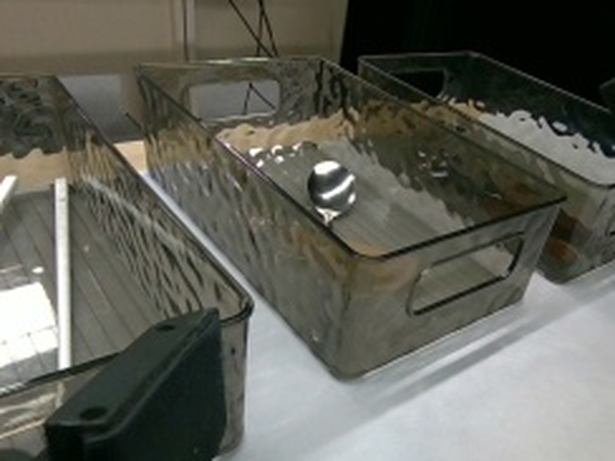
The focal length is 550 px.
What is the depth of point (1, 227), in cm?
32.6
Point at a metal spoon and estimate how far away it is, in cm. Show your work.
Position in the image: (333, 187)
Endpoints: (311, 193), (354, 193)
Size in pixels = 354 − 311 = 43 px
Physical size ≈ 3.1 cm
Distance from the camera = focal length × physical size ÷ size in pixels = 550 × 3.1 ÷ 43 = 39.7 cm
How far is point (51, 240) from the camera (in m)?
0.32
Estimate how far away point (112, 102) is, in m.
1.50
